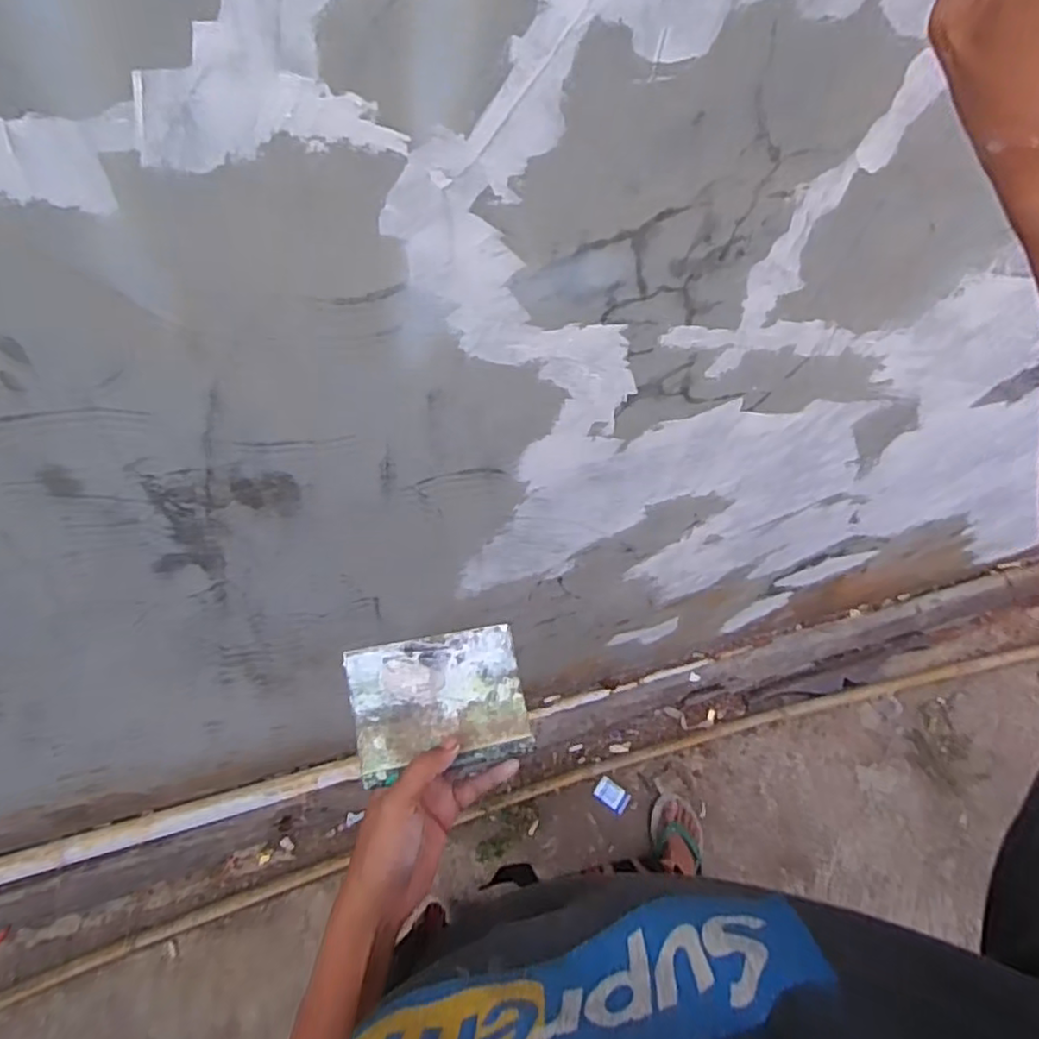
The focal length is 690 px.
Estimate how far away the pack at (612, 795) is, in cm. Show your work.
Edges: (596, 784), (626, 807)
Physical size ≈ 7.8 cm
Apparent size = √((626 - 596)² + (807 - 784)²) = 38 px
Distance = focal length · physical size / apparent size = 690 · 7.8 / 38 = 141.6 cm
